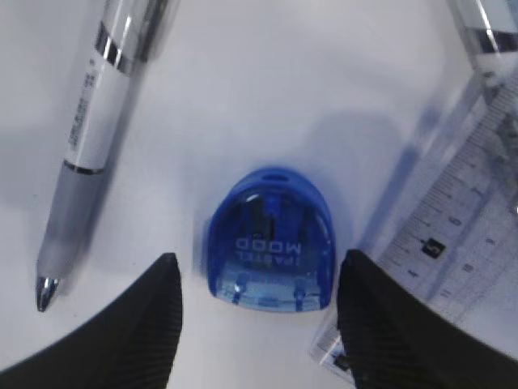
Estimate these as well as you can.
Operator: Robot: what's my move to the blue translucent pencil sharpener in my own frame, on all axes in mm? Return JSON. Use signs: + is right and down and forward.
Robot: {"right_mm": 4, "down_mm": -12, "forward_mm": -9}
